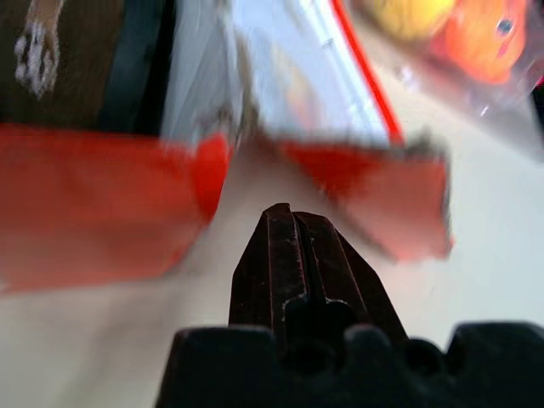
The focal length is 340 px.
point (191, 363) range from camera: 5.1 centimeters.
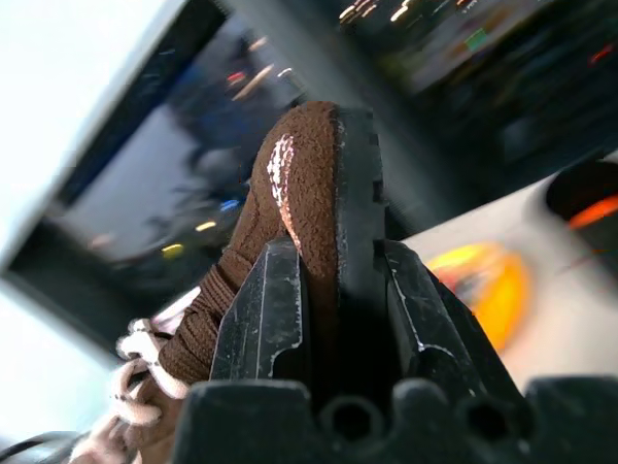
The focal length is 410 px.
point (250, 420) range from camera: 5.3 centimeters.
